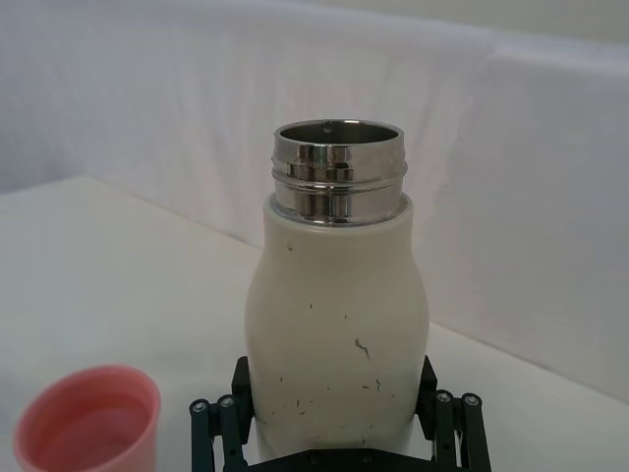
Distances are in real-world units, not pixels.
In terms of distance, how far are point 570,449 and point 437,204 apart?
24.4 cm

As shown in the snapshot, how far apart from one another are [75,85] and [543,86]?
25.02 inches

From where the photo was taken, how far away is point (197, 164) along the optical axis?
53.6cm

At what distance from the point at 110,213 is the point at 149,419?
1.466 ft

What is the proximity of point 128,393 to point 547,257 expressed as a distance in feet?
1.20

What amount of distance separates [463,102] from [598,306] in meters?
0.23

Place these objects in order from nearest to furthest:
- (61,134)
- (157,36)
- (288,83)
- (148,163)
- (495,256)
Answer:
(495,256)
(288,83)
(157,36)
(148,163)
(61,134)

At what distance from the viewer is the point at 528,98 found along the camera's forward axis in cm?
31.8

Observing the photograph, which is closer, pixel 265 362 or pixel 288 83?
pixel 265 362

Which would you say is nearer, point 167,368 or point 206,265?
point 167,368

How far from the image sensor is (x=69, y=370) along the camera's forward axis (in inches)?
13.06

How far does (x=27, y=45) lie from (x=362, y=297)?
761 mm

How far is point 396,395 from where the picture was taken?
0.13m

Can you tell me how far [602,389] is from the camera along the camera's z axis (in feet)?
1.27

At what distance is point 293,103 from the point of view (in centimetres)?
42.6

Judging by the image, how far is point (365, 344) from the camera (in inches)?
4.74

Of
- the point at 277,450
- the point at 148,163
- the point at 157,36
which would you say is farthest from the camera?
the point at 148,163

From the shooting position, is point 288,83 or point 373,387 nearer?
point 373,387

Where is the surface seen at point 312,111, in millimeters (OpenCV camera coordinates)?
(-6, -141, 418)

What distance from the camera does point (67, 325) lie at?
376mm

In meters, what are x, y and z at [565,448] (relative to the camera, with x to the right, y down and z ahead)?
(0.212, 0.177, 0.328)

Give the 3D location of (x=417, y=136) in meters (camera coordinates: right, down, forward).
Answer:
(0.097, -0.103, 0.374)

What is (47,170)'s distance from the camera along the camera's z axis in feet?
2.41
